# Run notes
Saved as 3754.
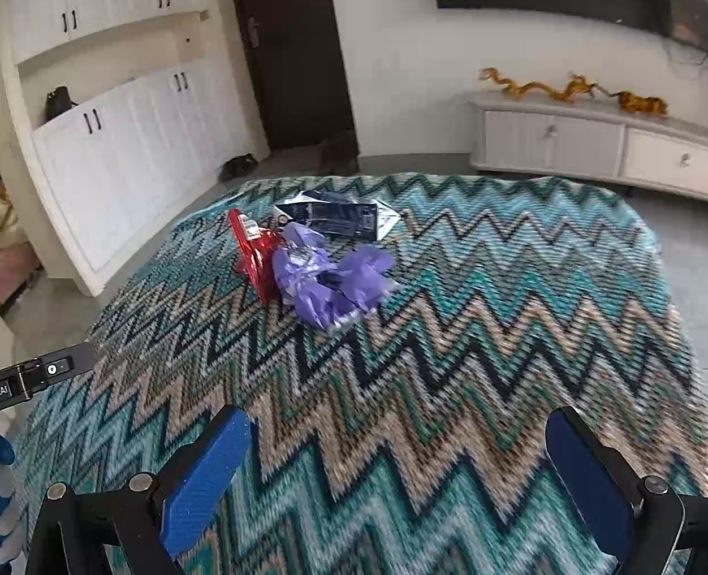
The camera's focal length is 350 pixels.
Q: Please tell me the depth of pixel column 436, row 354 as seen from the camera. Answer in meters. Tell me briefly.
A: I'd say 0.221 metres.
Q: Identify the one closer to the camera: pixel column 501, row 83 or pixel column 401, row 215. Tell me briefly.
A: It looks like pixel column 401, row 215 is nearer.
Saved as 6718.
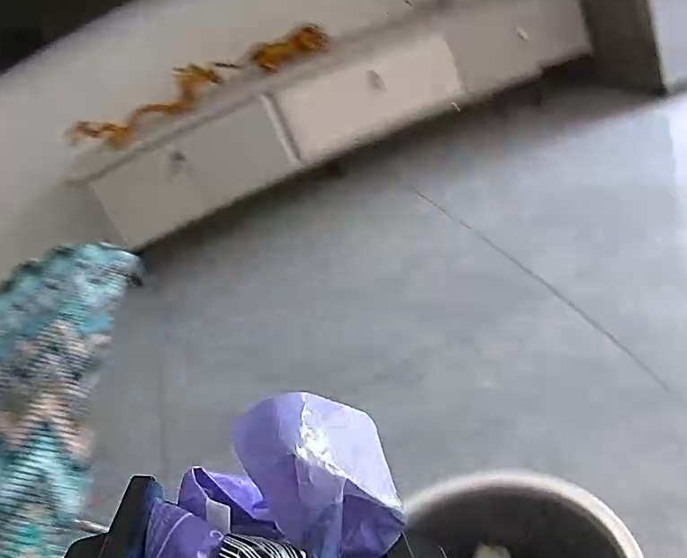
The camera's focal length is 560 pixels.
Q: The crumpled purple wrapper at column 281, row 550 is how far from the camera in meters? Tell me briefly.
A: The depth is 0.085 metres.
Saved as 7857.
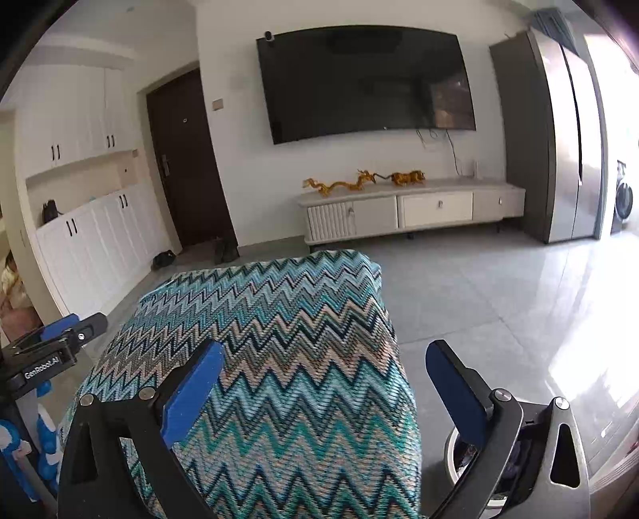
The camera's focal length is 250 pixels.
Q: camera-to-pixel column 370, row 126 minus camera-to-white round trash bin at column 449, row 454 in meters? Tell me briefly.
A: The gap is 1.186 metres.
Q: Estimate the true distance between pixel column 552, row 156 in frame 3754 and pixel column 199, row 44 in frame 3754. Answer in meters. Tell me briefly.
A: roughly 2.394 metres
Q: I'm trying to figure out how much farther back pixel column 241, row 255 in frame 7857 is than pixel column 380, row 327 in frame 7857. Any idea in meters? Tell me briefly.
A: It's 1.554 metres farther away.
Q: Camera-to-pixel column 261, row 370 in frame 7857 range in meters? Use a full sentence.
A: The camera is 0.324 metres from pixel column 261, row 370 in frame 7857.
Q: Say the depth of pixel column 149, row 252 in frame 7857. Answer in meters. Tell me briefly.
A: 2.145 metres or so.
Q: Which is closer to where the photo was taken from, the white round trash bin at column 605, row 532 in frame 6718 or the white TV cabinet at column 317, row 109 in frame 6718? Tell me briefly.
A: The white round trash bin sits closer.
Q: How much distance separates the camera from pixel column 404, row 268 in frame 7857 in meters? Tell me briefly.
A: Estimated at 1.405 metres.
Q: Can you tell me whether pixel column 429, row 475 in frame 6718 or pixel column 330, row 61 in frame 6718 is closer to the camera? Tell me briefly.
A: The nearer one is pixel column 429, row 475 in frame 6718.
